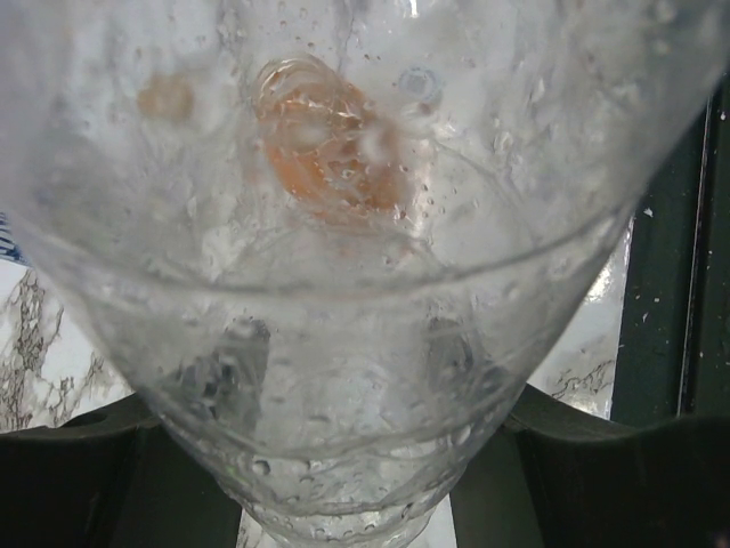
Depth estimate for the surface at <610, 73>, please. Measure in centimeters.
Estimated at 26.0 cm.

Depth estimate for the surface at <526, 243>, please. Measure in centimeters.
Estimated at 24.4 cm.

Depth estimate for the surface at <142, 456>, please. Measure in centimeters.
Estimated at 6.7 cm.

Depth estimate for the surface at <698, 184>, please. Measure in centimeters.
Estimated at 25.4 cm.

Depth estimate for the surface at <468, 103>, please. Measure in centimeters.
Estimated at 28.1 cm.

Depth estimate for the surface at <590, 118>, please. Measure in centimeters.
Estimated at 25.7 cm.

